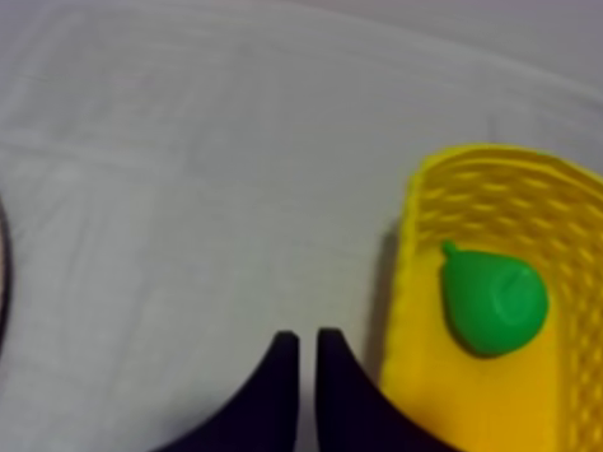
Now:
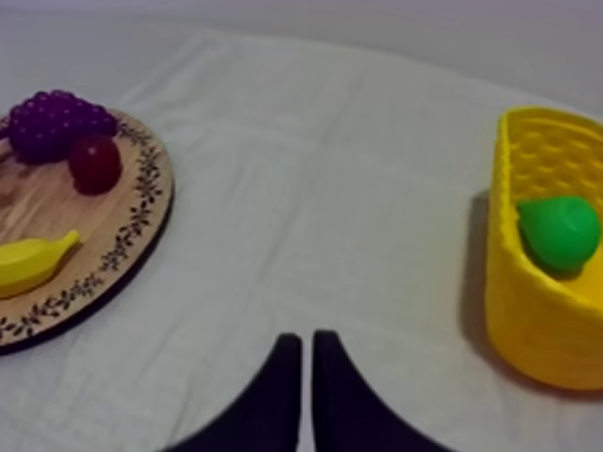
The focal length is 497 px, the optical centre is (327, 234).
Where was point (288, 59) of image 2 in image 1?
[161, 19]
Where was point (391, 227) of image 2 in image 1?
[268, 300]
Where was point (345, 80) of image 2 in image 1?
[230, 46]
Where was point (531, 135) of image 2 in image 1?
[464, 176]
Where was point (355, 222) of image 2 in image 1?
[221, 297]
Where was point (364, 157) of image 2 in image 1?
[241, 181]
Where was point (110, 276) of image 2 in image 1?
out of view
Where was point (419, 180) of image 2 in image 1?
[312, 213]
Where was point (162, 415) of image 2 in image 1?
out of view
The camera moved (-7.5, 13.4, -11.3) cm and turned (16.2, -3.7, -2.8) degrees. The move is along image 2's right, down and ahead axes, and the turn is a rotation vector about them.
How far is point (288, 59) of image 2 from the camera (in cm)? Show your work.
Same point in image 1: (161, 19)
Lens distortion: too large to triangulate
Depth by eye ≈ 59.1 cm
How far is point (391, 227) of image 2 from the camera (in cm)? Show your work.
Same point in image 1: (268, 300)
Lens distortion: small
Corrected for the turn = (268, 300) rotated by (-16.2, 3.7, 2.8) degrees = (290, 449)
Disparity in y = 449 − 227 = 222 px
Pixels from centre = 449 − 234 = 215 px
Depth = (focal length × move down − pixels from centre × move ahead) ÷ disparity = (497 × 13.4 − 215 × (-11.3)) ÷ 222 = (6659.8 − (-2429.5)) ÷ 222 = 9089.3 ÷ 222 = 40.9 cm
